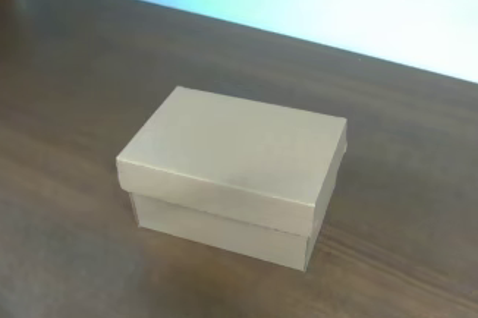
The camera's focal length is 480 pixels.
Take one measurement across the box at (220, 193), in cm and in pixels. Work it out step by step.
Physical size ≈ 16.1 cm
Edges: (206, 244), (246, 100)
Size in pixels = √((246 - 206)² + (244 - 100)²) = 149 px
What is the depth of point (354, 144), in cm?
63.2
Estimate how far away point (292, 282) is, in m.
0.480
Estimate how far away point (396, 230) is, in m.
0.527
